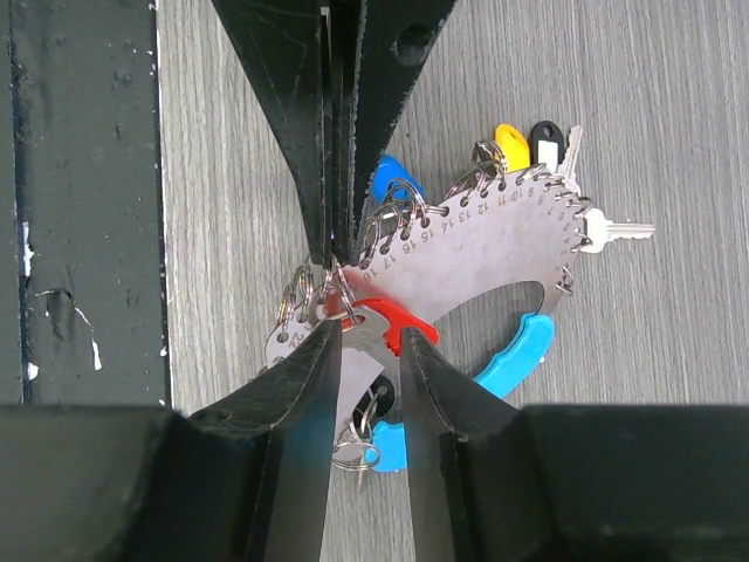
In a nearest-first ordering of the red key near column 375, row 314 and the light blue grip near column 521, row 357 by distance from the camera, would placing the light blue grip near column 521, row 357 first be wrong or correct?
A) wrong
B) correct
A
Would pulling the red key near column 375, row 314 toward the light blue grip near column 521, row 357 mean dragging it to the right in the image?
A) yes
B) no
A
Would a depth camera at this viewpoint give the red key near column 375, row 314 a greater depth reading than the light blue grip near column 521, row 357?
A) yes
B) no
B
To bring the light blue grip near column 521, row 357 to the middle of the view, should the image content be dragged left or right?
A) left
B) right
A
